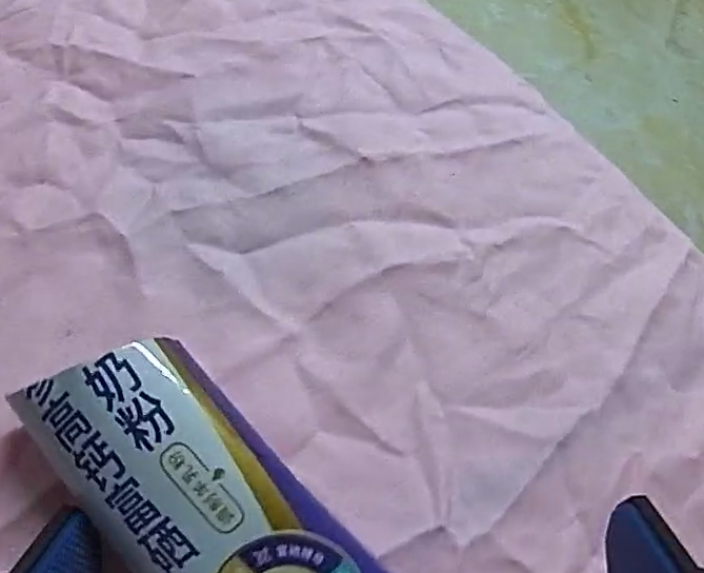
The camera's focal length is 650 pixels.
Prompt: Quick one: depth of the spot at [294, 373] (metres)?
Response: 0.139 metres.

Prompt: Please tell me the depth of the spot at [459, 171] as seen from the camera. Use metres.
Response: 0.173 metres.

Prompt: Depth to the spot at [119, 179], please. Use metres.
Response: 0.148 metres.

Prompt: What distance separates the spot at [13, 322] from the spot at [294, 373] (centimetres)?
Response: 6.3 centimetres.

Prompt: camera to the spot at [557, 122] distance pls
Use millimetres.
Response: 192 millimetres.

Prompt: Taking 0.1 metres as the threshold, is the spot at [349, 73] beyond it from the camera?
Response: Yes.

